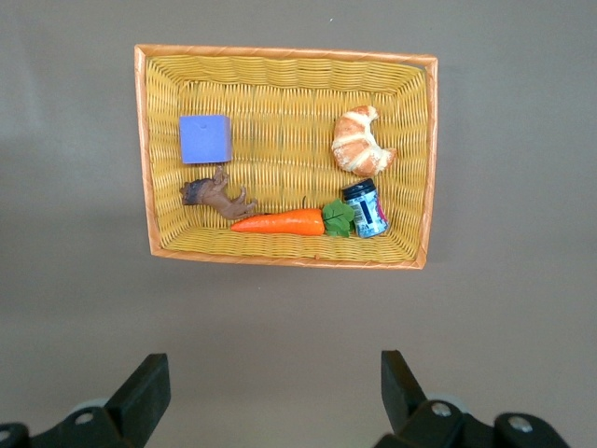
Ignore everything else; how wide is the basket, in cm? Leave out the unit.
39.3
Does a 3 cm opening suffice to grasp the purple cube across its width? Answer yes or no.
no
